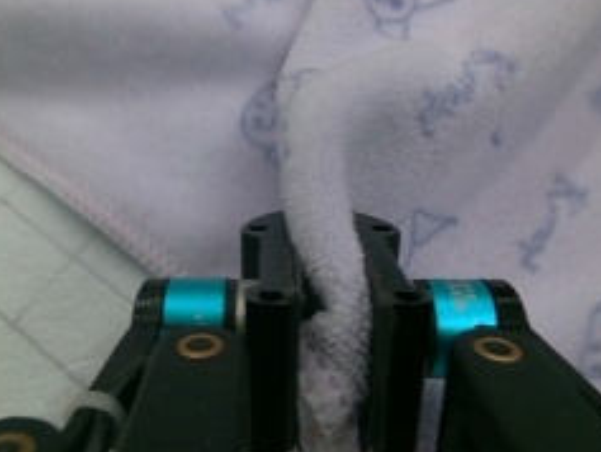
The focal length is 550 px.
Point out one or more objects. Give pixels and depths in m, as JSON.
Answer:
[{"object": "cloth", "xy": [549, 82], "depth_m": 0.143}]

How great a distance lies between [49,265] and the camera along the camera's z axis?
0.125 m

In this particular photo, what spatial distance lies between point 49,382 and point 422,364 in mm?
82

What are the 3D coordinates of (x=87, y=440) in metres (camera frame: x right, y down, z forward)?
(-0.024, 0.024, 0.059)

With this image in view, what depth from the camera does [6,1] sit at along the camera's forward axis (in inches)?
4.52

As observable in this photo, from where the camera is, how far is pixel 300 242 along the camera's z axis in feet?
0.312

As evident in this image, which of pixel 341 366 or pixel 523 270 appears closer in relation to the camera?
pixel 341 366

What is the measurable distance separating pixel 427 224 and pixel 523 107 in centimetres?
4.2

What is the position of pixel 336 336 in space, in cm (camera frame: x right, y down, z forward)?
(0.5, 1.7, 8.6)

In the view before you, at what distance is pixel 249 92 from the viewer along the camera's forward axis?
14.1cm

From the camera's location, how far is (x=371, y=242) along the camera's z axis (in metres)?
0.095

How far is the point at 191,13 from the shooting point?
0.138 meters

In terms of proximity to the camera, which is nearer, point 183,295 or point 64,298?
point 183,295

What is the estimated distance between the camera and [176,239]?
11.4cm

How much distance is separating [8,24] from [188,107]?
0.044 metres

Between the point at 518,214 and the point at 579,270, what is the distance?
0.057 ft

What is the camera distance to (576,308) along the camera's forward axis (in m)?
0.115

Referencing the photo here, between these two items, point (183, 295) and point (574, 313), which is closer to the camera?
point (183, 295)
